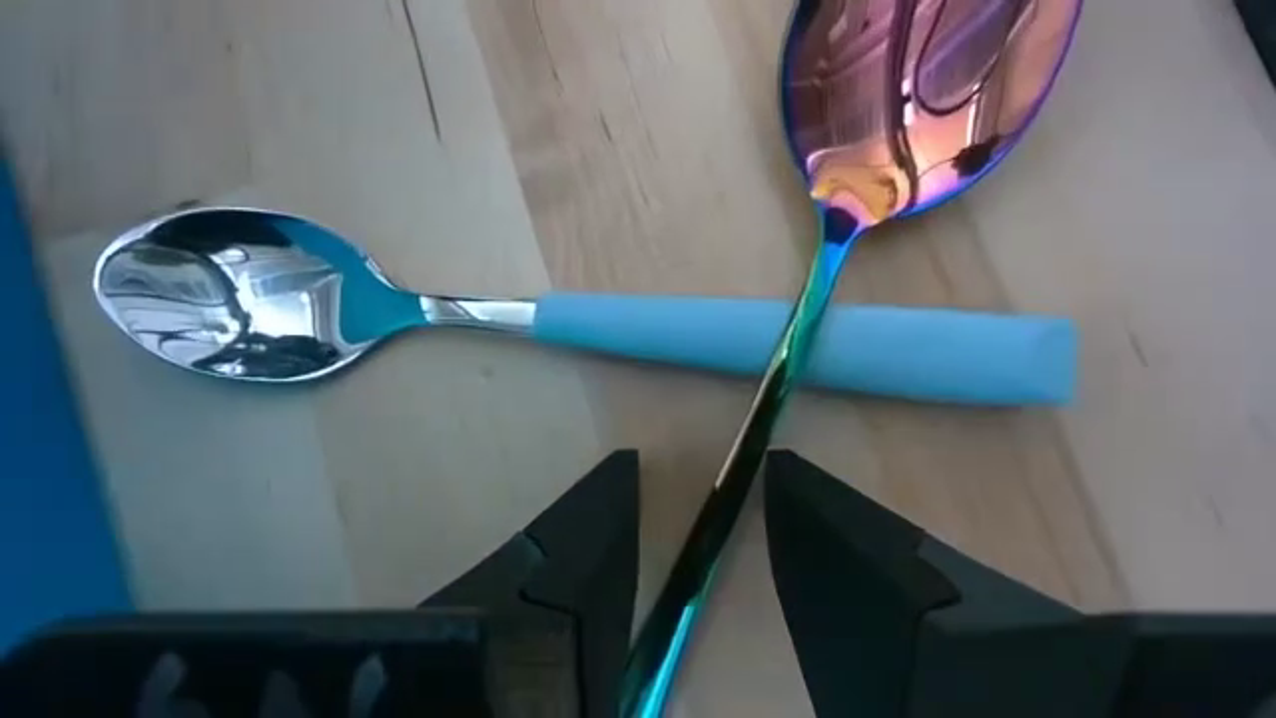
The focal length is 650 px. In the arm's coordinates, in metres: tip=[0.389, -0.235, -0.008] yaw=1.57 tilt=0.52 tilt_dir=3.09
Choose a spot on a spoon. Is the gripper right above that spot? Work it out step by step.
Spoon: at (914, 76)
Where the gripper would land: (703, 478)
Error right in the image ≈ 0.031 m
Error up in the image ≈ 0.060 m
Image right, in the arm's axes = (cos(yaw), sin(yaw)) = (cos(1.57), sin(1.57)) = (0.001, 1.000)
Image up, in the arm's axes = (-sin(yaw), cos(yaw)) = (-1.000, 0.001)
Move = error right × image right + error up × image up = 0.031 × (0.001, 1.000) + 0.060 × (-1.000, 0.001) = (-0.060, 0.031) m
New position = tip + move = (0.389, -0.235) + (-0.060, 0.031) = (0.329, -0.204) m
Length of the move = √((-0.060)² + 0.031²) = 0.068 m
Lined up (within 0.02 m)? 0.068 ≥ 0.02, so no
